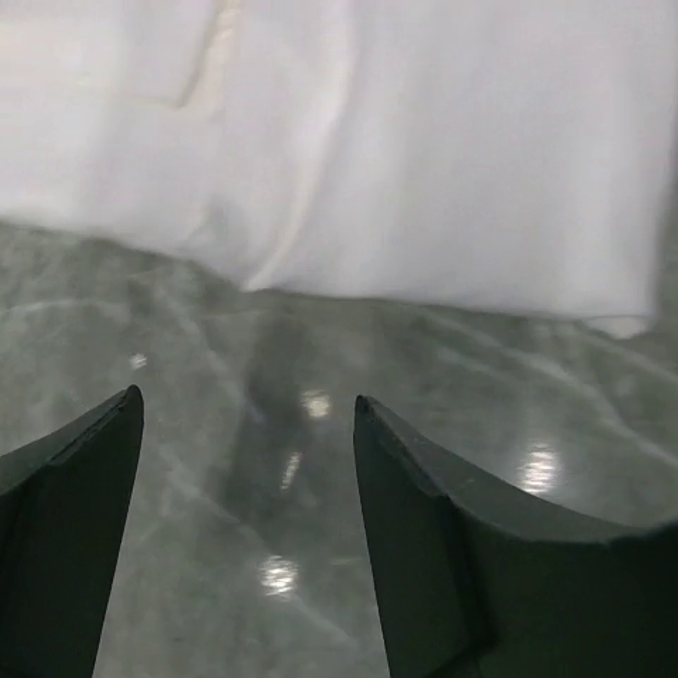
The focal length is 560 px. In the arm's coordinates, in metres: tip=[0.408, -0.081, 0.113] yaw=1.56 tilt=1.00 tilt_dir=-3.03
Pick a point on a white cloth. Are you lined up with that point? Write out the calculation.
White cloth: at (471, 154)
Going straight down, the gripper lands at: (299, 406)
Offset right in the picture: about 0.074 m
Offset up in the picture: about 0.105 m
Picture right, in the arm's axes = (cos(yaw), sin(yaw)) = (cos(1.56), sin(1.56)) = (0.011, 1.000)
Picture up, in the arm's axes = (-sin(yaw), cos(yaw)) = (-1.000, 0.011)
Move = offset right * picture right + offset up * picture up = 0.074 * (0.011, 1.000) + 0.105 * (-1.000, 0.011) = (-0.104, 0.075) m
New position = tip + move = (0.408, -0.081) + (-0.104, 0.075) = (0.304, -0.006) m
Distance to move = sqrt((-0.104)^2 + 0.075^2) = 0.128 m
Lined up (within 0.02 m)? 0.128 >= 0.02, so no
